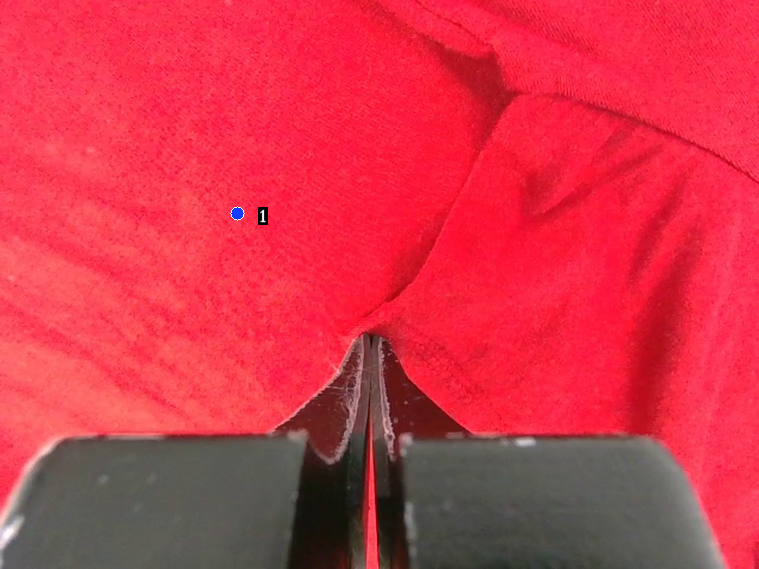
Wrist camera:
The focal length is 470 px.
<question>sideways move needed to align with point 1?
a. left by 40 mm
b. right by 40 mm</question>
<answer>a. left by 40 mm</answer>
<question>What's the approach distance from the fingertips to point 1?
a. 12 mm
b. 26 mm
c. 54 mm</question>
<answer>b. 26 mm</answer>
